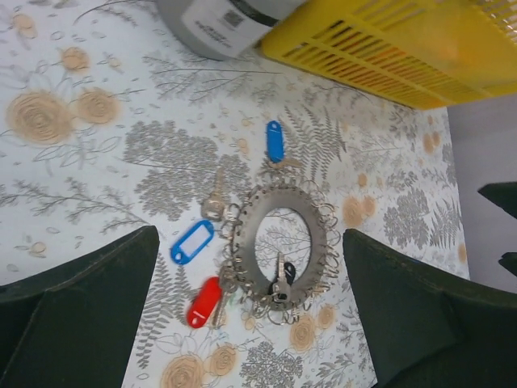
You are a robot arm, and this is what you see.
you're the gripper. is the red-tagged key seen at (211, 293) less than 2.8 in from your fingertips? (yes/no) No.
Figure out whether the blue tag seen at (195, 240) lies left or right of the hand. Hmm, left.
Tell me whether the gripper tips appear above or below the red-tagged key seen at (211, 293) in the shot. In the shot, the gripper tips are above the red-tagged key seen at (211, 293).
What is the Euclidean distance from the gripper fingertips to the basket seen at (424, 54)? It measures 32.7 cm.
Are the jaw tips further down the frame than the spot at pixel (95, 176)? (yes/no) Yes.
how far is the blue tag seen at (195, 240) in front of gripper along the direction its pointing About 7.3 cm, forward only.
